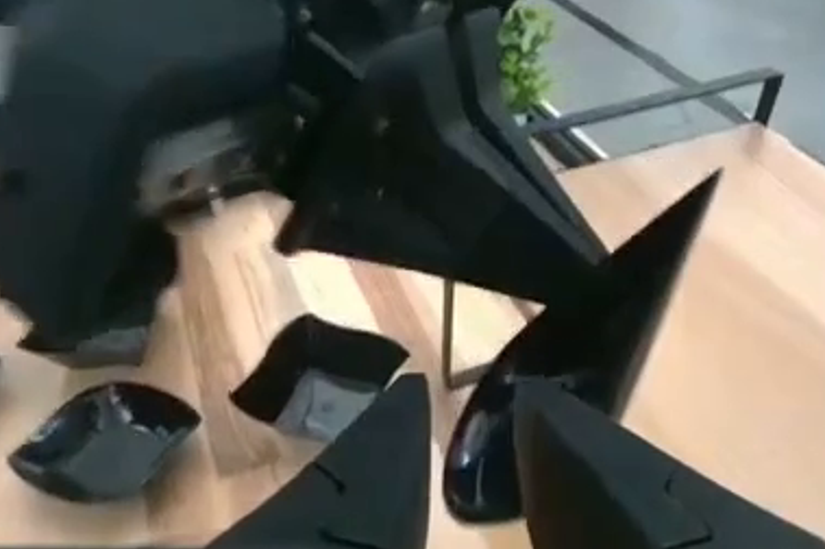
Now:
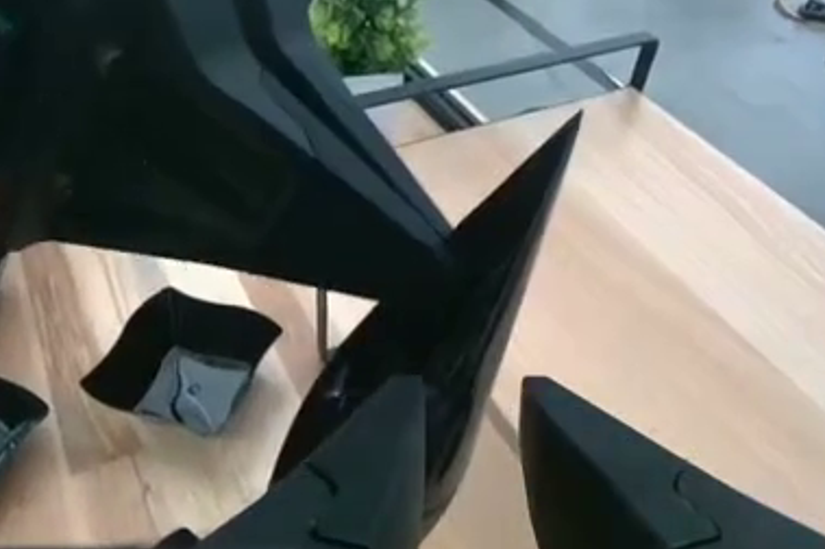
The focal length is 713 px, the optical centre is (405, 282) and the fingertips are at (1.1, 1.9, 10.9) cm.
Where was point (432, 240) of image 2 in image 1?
[595, 261]
